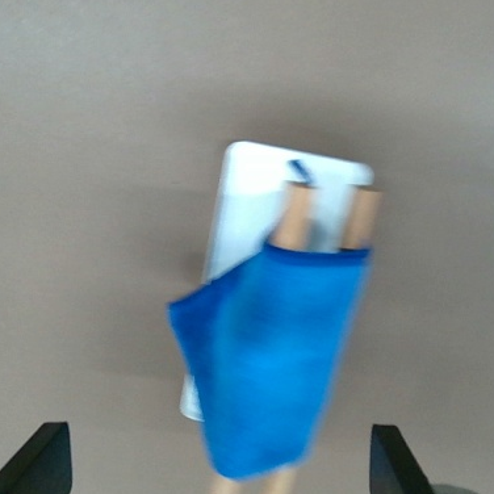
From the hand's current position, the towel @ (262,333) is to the right.
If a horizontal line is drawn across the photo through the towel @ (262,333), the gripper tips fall below it.
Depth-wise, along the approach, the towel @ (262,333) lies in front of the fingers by 0.128m.
